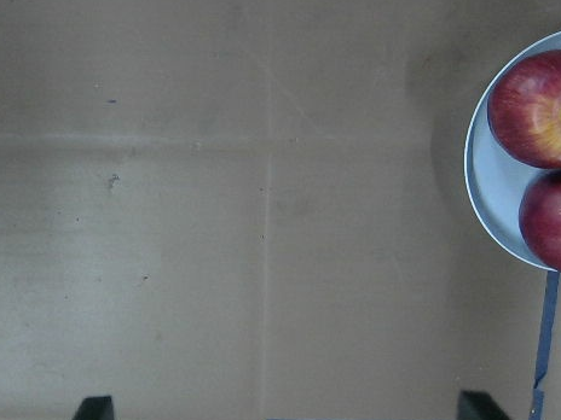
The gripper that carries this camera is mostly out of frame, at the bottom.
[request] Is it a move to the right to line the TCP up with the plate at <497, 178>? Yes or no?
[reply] Yes.
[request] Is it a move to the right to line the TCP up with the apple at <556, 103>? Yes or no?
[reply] Yes.
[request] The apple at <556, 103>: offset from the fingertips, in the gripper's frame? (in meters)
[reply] The gripper should go 0.188 meters right, 0.105 meters up and 0.204 meters forward.
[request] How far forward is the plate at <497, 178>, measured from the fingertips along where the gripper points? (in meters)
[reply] 0.271 meters or so.
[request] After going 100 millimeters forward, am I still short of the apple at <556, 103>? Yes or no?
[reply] Yes.
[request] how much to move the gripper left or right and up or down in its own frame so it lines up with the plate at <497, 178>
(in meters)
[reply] To line the gripper up with the plate at <497, 178> in its own frame, it should move 0.183 meters right and 0.054 meters up.
